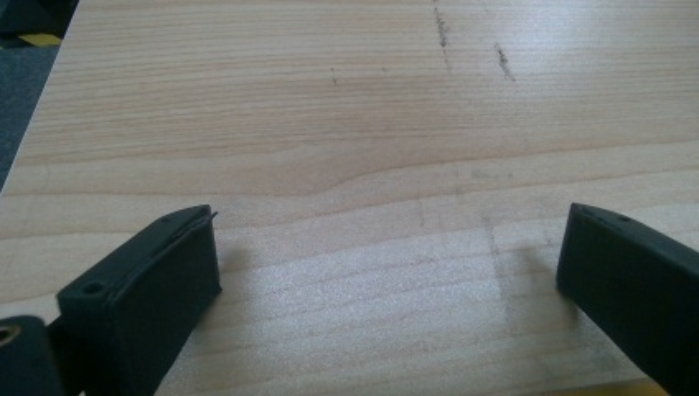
Prompt: The spot at (488,183) — depth?
Response: Roughly 0.114 m

Prompt: The spot at (116,93) — depth?
Response: Roughly 0.132 m

Prompt: The spot at (660,28) — depth?
Response: Roughly 0.144 m

Prompt: The spot at (272,378) — depth?
Response: Roughly 0.090 m

Prompt: The spot at (648,208) — depth?
Response: Roughly 0.110 m

